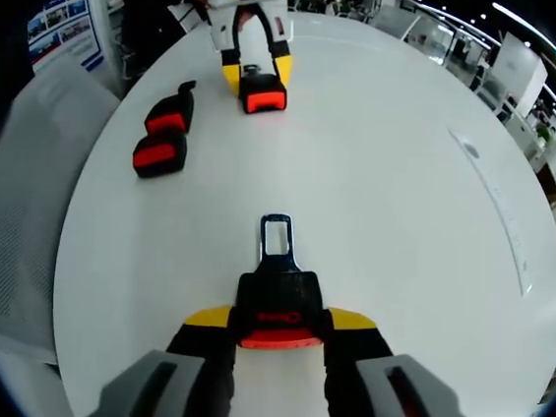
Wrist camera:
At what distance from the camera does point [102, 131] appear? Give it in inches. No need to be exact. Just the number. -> 9
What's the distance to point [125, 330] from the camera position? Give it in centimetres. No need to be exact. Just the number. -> 11
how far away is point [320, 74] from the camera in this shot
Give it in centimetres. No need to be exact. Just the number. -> 29
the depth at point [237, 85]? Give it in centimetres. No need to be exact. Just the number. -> 22
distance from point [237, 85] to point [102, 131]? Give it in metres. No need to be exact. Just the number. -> 0.24
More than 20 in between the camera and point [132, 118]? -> No.
